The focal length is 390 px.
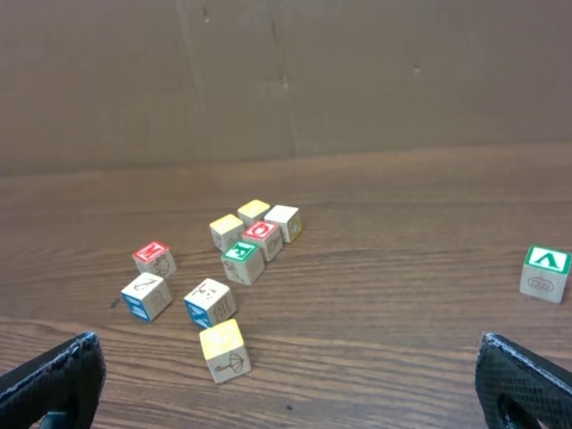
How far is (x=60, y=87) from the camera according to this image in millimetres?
694

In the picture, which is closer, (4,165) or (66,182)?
(66,182)

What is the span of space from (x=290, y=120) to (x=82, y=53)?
371 mm

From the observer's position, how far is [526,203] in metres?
0.42

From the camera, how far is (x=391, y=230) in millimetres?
422

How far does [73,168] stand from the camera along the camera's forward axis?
790 mm

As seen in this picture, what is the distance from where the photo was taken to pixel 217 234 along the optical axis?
42.8cm

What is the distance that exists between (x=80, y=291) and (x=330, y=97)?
0.42 meters

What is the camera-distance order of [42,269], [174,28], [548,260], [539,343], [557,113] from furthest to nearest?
[174,28]
[557,113]
[42,269]
[548,260]
[539,343]

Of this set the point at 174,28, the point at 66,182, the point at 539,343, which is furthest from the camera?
the point at 66,182

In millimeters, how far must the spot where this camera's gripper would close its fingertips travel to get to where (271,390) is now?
210

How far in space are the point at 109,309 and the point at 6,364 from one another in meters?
0.10

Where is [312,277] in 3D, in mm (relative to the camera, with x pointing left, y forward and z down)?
(-27, 380, 61)

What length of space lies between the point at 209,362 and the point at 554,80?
0.54 meters

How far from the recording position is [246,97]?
2.013ft

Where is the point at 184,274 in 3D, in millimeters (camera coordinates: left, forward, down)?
(110, 420, 65)

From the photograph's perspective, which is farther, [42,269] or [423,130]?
[423,130]

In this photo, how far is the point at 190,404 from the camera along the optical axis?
11.18 inches

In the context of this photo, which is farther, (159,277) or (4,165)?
(4,165)

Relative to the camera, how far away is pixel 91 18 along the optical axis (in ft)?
2.00

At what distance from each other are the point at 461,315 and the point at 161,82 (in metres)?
0.56

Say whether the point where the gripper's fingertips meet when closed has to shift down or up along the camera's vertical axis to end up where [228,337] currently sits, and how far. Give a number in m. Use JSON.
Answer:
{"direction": "down", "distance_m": 0.059}

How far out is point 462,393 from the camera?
0.25 meters

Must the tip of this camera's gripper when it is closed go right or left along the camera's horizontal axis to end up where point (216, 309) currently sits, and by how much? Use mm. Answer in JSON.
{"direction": "left", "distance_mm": 60}

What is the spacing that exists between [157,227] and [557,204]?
477 mm

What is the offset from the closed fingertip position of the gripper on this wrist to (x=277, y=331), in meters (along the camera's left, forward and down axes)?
(0.008, 0.233, 0.065)

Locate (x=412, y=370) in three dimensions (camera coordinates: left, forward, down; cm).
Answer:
(-9.1, 27.6, 11.1)
